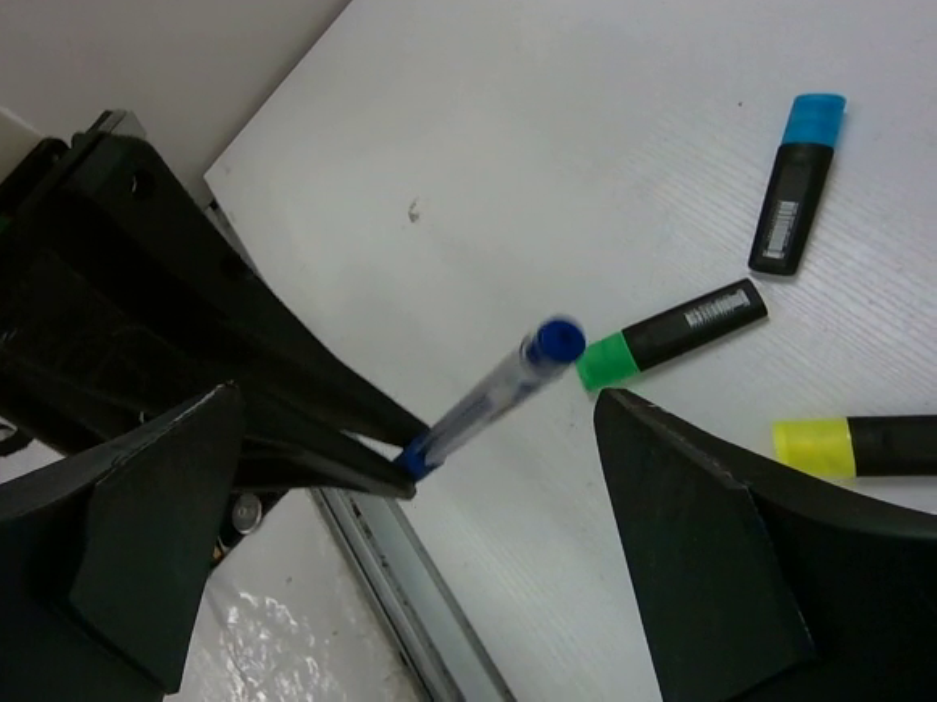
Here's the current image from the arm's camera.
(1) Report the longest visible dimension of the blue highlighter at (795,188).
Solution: Best guess, 10.7 centimetres.
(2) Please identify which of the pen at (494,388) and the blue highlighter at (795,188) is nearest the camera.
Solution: Looks like the pen.
